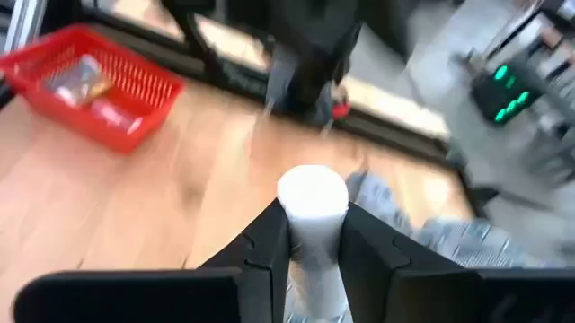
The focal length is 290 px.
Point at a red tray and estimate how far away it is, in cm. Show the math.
Location: (146, 88)
Edges: (63, 122), (109, 41)
Size in the image = sqrt((109 - 63)**2 + (122 - 41)**2) = 93 px
Real size ~ 11.4 cm
Depth = focal length * real size / size in the image = 290 * 11.4 / 93 = 35.5 cm
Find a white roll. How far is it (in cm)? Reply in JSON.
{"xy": [312, 189], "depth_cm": 9.3}
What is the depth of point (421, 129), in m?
0.624
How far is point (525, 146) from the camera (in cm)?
290.6
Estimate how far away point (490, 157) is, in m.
2.485
